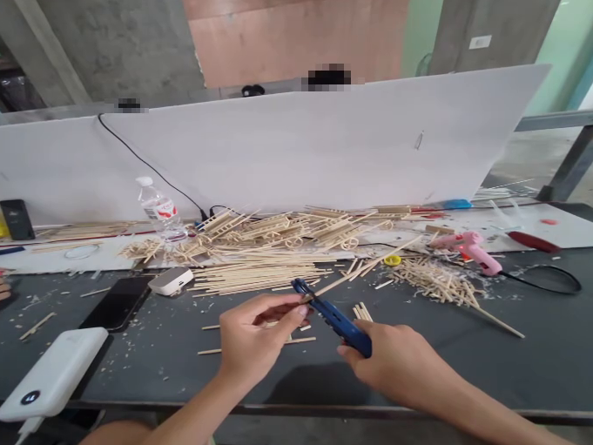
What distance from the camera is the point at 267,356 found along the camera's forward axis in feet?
0.833

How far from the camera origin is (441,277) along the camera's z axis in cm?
50.5

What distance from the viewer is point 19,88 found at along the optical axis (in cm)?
638.9

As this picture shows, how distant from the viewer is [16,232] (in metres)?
0.891

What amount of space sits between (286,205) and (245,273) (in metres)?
0.363

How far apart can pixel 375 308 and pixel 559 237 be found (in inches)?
18.71

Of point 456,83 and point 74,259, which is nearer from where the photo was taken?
point 456,83

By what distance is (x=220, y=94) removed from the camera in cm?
377.1

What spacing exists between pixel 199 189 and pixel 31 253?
0.563 m

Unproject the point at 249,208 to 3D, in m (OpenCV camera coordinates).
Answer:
(-0.144, -0.053, 0.834)

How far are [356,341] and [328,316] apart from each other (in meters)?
0.040

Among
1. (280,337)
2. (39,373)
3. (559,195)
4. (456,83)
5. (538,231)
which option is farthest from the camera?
(559,195)

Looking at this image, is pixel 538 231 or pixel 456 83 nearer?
pixel 456 83

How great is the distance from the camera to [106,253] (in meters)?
0.694

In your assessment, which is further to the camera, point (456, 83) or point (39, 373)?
point (456, 83)

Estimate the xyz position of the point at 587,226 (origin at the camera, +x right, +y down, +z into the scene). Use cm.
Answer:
(64.2, 1.7, 66.7)

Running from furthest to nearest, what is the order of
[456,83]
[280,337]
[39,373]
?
1. [456,83]
2. [39,373]
3. [280,337]

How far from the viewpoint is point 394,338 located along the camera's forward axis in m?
0.253

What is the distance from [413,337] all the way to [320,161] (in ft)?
1.967

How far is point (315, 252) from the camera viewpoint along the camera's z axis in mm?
619

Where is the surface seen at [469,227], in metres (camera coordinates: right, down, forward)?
(0.415, 0.020, 0.704)

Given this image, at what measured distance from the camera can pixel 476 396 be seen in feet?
0.687

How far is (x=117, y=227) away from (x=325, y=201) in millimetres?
686
